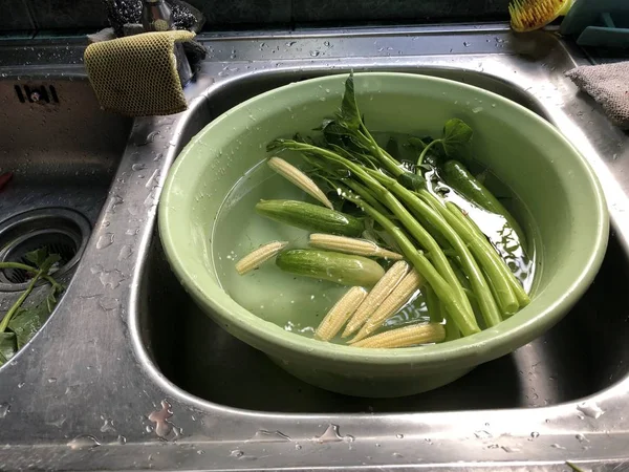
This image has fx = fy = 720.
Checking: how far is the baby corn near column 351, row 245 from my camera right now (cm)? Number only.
66.3

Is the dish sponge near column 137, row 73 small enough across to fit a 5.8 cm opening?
No.

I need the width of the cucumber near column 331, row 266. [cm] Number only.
2.7

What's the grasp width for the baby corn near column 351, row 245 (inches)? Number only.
0.5

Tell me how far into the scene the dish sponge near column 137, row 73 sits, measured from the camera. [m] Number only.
0.718

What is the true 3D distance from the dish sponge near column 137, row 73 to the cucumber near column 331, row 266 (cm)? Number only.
28.0

